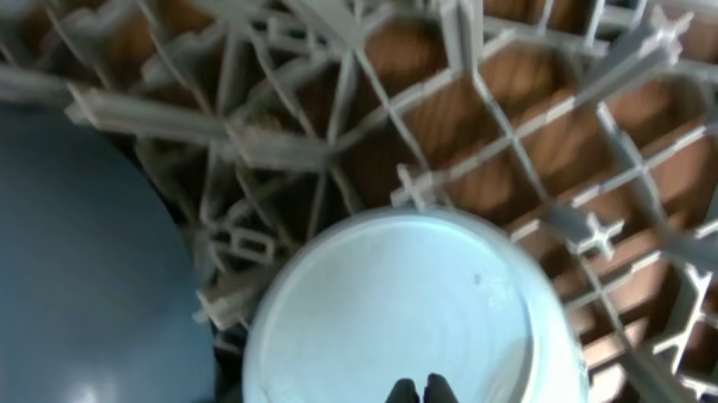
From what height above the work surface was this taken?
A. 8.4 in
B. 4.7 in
A. 8.4 in
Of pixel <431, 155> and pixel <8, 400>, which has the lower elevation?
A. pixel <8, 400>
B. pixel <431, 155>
B. pixel <431, 155>
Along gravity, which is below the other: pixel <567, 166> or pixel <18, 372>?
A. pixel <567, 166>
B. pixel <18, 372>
A. pixel <567, 166>
